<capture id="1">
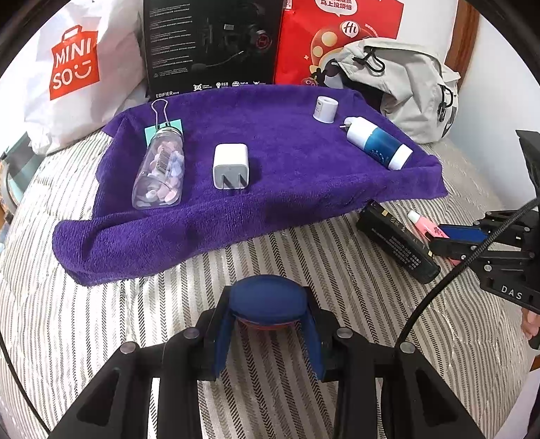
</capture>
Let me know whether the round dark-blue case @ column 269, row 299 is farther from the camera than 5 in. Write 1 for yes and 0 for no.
0

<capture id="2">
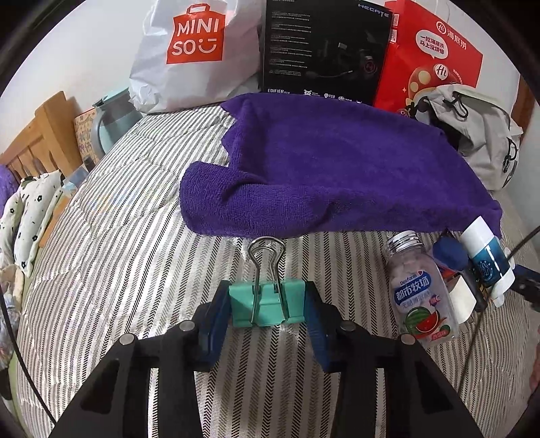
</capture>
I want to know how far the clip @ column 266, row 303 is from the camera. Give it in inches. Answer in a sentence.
The clip @ column 266, row 303 sits about 4.1 in away.

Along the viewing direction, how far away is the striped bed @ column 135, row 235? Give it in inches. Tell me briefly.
About 5.8 in from the camera.

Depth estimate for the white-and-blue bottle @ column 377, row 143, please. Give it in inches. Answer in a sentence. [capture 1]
It's roughly 8.1 in from the lens.

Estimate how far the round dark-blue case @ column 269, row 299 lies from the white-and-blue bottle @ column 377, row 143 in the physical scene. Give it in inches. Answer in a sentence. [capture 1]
That's roughly 8.1 in.

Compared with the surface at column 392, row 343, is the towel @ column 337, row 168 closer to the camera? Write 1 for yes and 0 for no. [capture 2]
0

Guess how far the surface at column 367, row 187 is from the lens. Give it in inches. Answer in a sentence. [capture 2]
I'd say 7.0 in.

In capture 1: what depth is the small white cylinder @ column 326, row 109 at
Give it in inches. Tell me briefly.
10.0 in from the camera.

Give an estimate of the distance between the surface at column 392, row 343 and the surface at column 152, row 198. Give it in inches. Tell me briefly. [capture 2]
Roughly 8.1 in.

